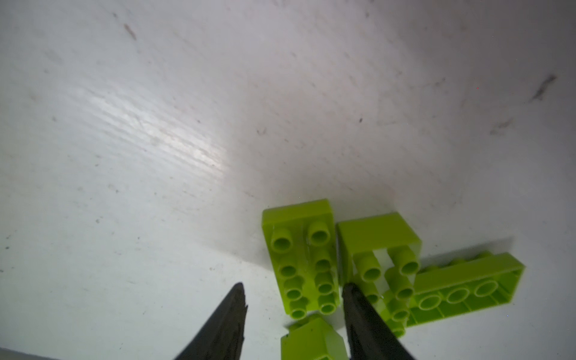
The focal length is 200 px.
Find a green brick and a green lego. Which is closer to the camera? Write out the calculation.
Green brick: pixel (472, 285), depth: about 11.1 cm
Green lego: pixel (297, 226), depth: about 8.8 cm
Compare the depths: 8.8 < 11.1
Answer: green lego
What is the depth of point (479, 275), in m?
0.107
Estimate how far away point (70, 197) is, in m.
0.086
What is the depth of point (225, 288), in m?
0.119
